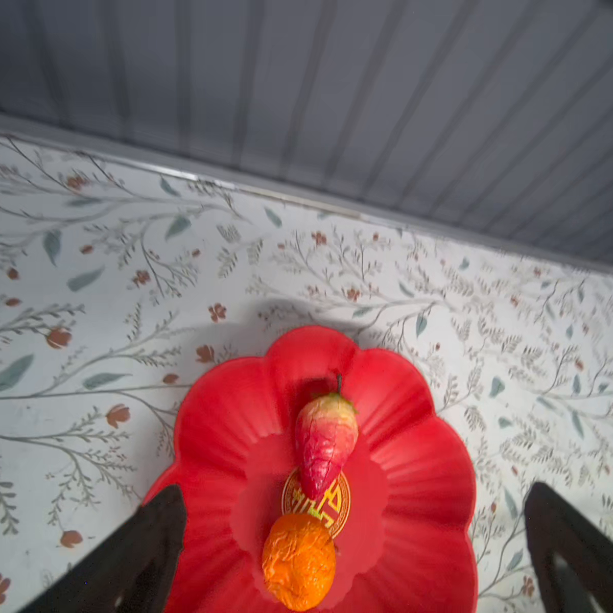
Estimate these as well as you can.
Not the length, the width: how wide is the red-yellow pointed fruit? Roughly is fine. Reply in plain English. A gripper closing on the red-yellow pointed fruit needs an opening of about 5 centimetres.
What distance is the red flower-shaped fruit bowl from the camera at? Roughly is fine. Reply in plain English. From the viewpoint of this photo, the red flower-shaped fruit bowl is 30 centimetres away.
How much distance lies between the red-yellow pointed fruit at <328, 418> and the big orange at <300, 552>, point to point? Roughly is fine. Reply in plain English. Between the red-yellow pointed fruit at <328, 418> and the big orange at <300, 552>, the distance is 8 centimetres.
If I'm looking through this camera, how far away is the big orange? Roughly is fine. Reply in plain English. The depth of the big orange is 23 centimetres.
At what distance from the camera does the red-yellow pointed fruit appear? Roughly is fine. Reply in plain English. The distance from the camera to the red-yellow pointed fruit comes out to 27 centimetres.
